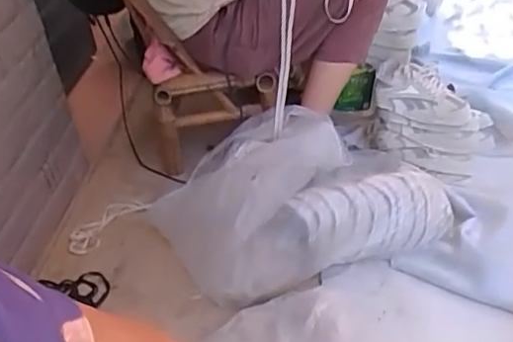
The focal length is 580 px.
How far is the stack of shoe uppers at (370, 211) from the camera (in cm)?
110.6
